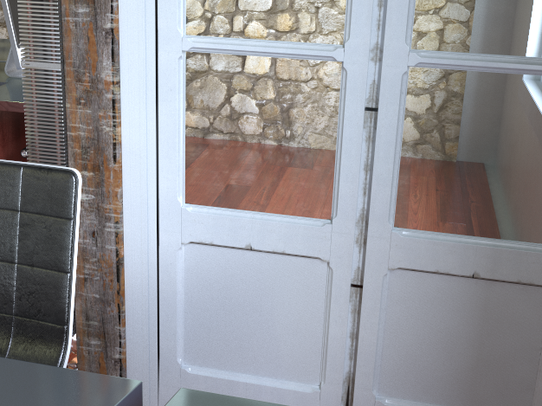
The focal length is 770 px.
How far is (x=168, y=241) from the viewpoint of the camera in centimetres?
208

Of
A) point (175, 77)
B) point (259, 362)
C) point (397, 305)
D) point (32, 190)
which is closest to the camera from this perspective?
point (32, 190)

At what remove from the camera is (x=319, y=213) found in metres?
1.98

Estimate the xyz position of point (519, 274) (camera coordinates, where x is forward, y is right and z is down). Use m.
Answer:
(1.92, 0.60, 0.17)

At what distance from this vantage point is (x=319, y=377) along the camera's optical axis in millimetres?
2153

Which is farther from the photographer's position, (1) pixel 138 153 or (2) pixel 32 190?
(1) pixel 138 153

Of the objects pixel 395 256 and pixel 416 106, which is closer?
pixel 416 106

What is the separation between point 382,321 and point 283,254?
312 millimetres

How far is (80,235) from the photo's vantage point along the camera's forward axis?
6.94ft

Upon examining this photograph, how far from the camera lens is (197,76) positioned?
6.26 feet

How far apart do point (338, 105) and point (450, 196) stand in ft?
1.16

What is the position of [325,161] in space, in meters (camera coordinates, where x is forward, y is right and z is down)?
(1.93, 0.13, -0.10)

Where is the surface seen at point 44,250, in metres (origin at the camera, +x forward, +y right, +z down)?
(1.74, -0.52, 0.11)

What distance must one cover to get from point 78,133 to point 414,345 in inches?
41.3

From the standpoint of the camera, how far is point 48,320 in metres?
1.76

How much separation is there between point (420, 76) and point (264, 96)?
379 mm

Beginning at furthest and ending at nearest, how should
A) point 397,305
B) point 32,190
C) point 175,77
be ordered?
point 397,305 > point 175,77 > point 32,190

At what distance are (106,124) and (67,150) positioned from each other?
0.48 feet

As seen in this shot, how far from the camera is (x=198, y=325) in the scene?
2172 millimetres

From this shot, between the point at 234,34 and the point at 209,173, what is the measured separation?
0.37m

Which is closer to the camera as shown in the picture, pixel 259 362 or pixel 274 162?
pixel 274 162

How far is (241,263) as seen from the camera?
81.7 inches

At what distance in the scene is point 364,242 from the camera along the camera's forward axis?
200cm
